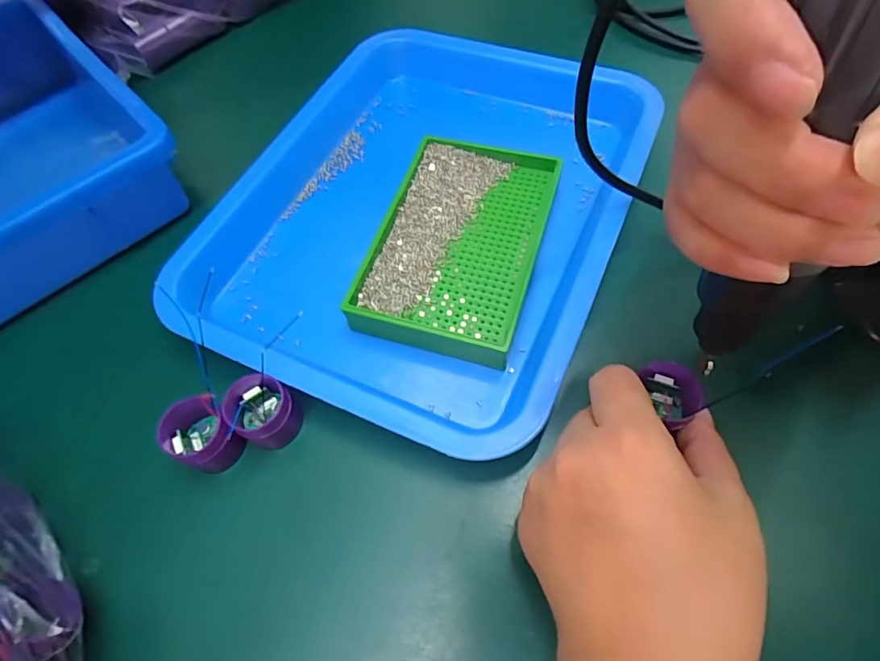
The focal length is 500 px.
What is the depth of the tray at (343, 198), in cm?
30.6
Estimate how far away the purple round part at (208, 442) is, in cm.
24.2
